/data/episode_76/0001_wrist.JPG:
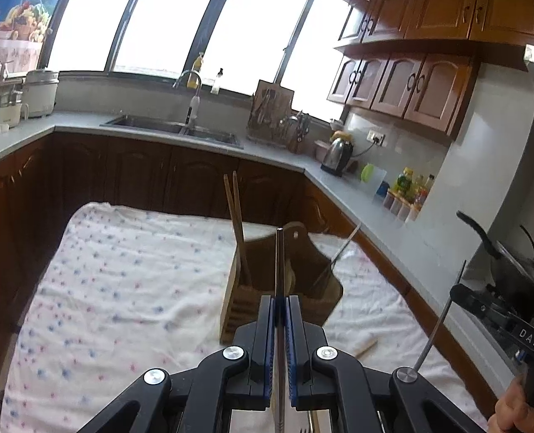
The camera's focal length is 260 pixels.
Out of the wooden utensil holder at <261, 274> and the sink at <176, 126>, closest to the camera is the wooden utensil holder.
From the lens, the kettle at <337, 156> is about 147 cm away.
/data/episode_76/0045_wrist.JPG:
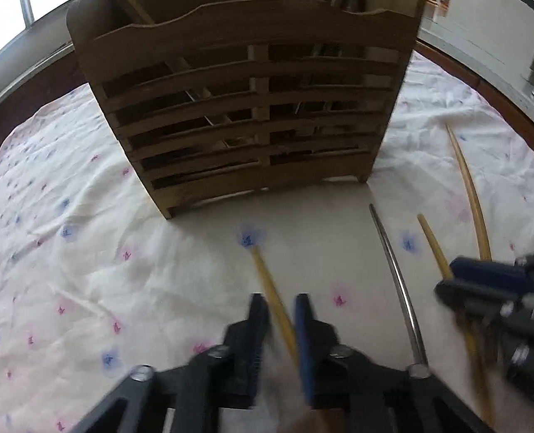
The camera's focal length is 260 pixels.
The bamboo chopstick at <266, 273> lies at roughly 13 cm from the camera.
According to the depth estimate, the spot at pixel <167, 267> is 13 cm from the camera.
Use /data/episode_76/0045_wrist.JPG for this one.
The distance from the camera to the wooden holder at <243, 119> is 12 cm.
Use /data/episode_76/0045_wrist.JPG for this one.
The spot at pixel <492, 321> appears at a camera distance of 8 cm.
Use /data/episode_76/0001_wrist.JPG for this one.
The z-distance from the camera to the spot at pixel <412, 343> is 44 cm.
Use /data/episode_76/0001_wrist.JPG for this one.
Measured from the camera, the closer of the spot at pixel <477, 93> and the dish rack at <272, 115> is the spot at pixel <477, 93>.
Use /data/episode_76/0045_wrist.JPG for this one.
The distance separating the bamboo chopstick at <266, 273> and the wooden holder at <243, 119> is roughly 8 cm.
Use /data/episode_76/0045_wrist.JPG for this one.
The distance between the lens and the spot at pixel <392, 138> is 20 cm.
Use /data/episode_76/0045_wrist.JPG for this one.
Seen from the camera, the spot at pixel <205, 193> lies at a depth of 15 cm.
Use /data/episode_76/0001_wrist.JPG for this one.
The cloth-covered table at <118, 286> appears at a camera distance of 37 cm.
